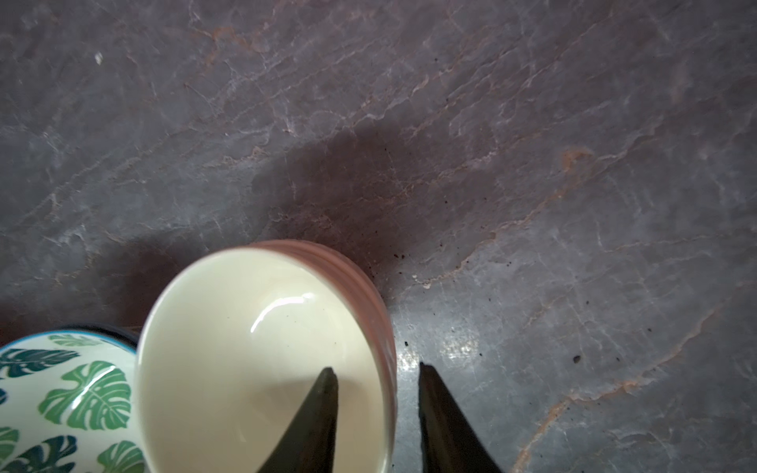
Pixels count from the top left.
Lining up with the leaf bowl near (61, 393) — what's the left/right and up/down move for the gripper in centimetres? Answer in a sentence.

In its own frame, the gripper should go toward the leaf bowl near (61, 393) by 20.2 cm to the left and 7.6 cm down.

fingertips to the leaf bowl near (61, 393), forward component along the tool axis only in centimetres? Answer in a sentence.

Along the tool axis, the leaf bowl near (61, 393) sits beyond the tool tip by 4.5 cm.

